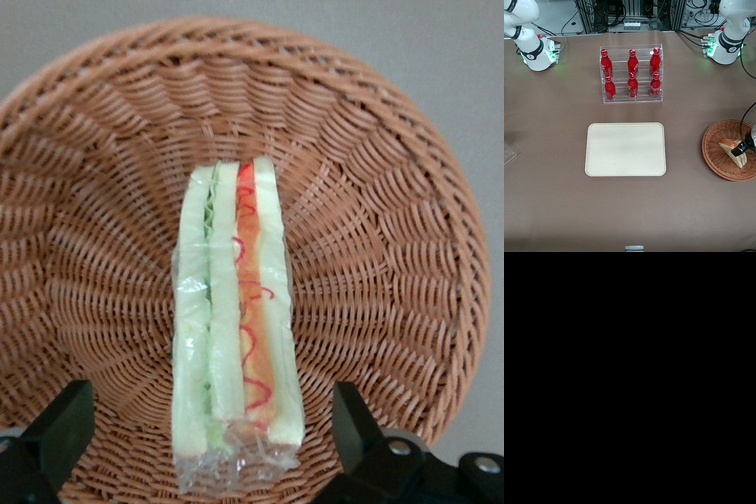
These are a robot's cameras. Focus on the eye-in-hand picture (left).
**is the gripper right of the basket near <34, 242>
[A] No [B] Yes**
[B] Yes

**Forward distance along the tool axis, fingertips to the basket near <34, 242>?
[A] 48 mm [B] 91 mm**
[B] 91 mm

